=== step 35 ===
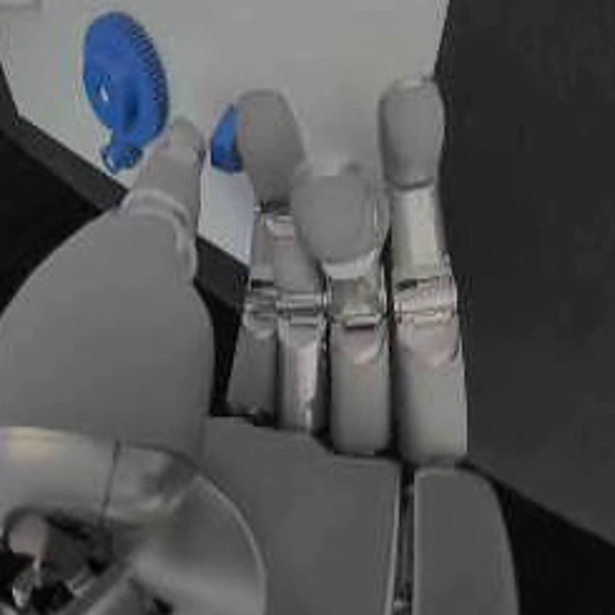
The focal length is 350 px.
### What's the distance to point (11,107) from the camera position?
About 239 millimetres.

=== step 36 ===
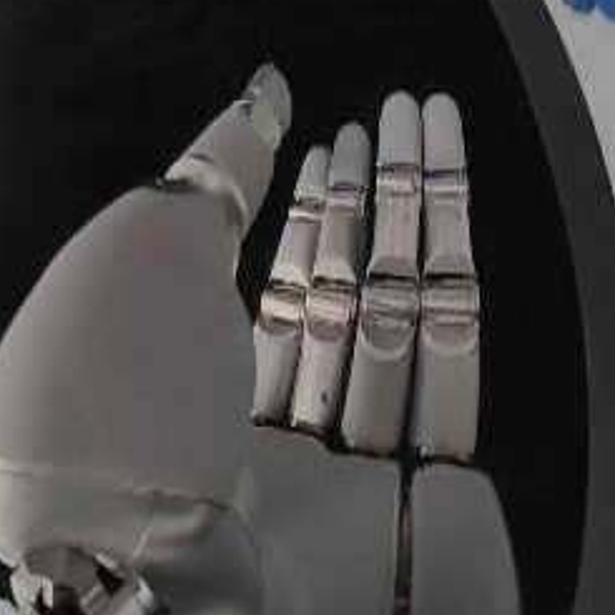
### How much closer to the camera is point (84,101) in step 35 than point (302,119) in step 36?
413 millimetres.

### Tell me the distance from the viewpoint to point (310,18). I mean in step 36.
About 594 millimetres.

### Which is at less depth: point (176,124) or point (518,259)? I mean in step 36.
Point (518,259).

